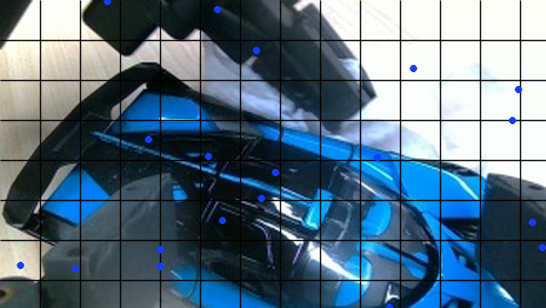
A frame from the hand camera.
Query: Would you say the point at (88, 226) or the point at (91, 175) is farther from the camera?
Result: the point at (91, 175)
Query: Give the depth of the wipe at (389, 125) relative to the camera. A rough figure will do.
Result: ~0.12 m
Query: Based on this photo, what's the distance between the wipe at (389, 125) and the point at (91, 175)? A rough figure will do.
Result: ~0.09 m
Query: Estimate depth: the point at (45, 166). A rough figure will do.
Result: ~0.12 m
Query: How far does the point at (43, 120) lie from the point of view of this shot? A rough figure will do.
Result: ~0.18 m
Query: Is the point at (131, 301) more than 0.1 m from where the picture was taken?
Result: nope
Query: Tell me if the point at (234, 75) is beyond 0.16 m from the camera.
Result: nope
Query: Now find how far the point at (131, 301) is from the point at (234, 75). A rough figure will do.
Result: ~0.08 m
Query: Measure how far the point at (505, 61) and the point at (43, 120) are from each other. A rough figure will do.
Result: ~0.21 m
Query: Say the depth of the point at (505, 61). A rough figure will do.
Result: ~0.17 m
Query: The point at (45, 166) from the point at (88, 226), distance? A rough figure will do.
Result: ~0.06 m
